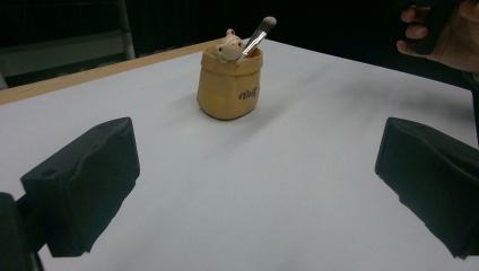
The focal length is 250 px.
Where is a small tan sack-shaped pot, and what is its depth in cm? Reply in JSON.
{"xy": [228, 87], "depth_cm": 29.2}
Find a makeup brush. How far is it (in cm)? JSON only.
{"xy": [268, 23], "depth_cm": 31.4}
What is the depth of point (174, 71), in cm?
44.6
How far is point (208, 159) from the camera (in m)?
0.254
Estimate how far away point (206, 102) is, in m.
0.311
